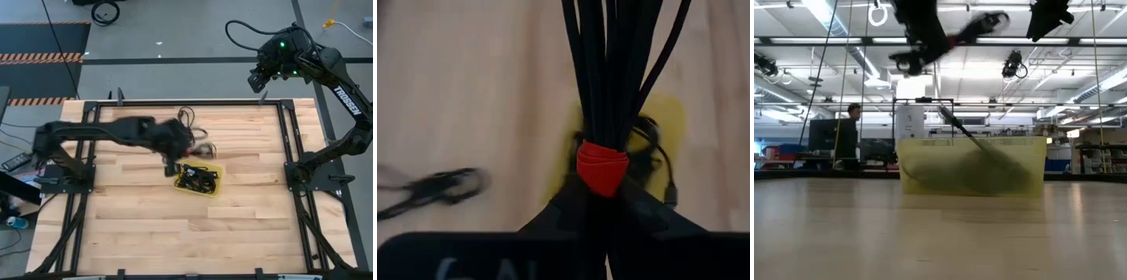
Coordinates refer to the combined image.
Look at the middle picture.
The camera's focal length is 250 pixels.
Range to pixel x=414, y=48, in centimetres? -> about 40.8 centimetres
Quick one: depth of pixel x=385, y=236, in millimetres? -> about 328 millimetres
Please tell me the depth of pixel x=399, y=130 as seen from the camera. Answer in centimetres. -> about 36.9 centimetres
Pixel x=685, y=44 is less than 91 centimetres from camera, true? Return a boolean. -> true
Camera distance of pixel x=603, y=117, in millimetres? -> about 90 millimetres
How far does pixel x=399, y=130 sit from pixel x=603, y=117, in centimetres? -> about 37.3 centimetres
